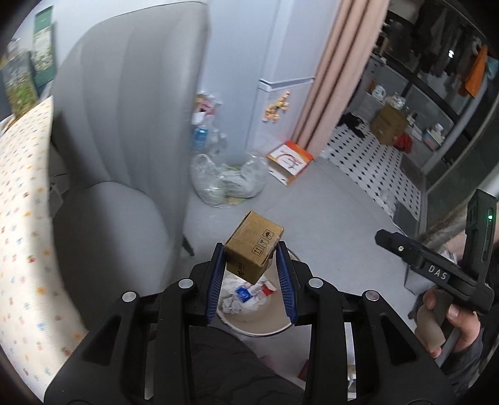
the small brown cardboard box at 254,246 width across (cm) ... 2.9
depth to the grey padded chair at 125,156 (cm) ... 40.0
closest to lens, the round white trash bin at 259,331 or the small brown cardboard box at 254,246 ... small brown cardboard box
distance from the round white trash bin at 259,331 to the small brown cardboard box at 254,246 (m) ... 0.379
